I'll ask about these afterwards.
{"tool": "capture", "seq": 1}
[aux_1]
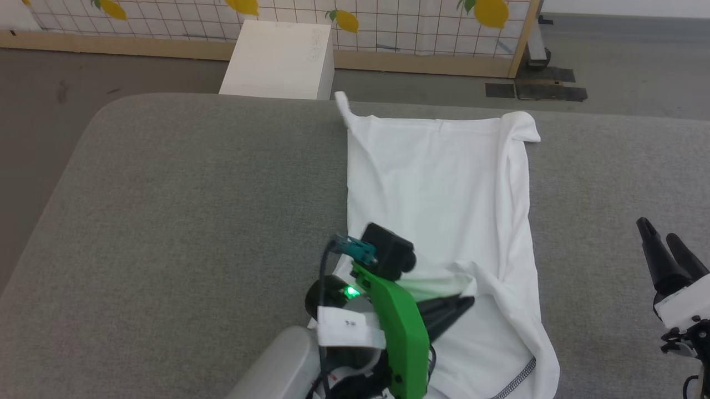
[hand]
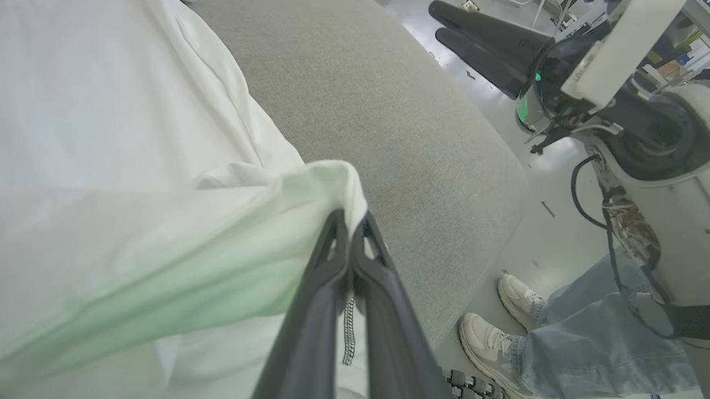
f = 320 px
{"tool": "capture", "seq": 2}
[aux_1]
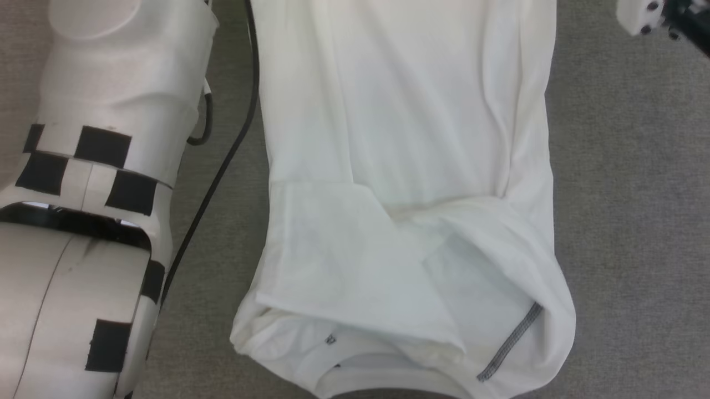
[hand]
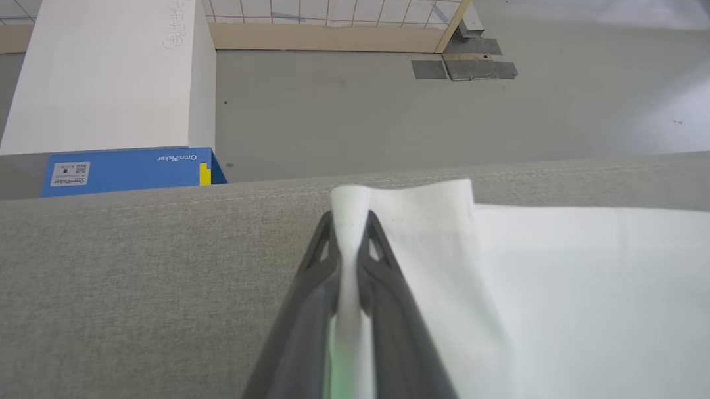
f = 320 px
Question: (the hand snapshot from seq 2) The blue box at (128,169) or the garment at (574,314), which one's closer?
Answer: Looks like the garment.

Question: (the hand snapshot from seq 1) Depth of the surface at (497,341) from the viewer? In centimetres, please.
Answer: 85.3 cm or so.

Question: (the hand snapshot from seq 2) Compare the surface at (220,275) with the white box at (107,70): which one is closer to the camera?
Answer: The surface at (220,275) is the nearer one.

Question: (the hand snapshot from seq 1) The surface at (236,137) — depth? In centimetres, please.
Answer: I'd say 27.5 cm.

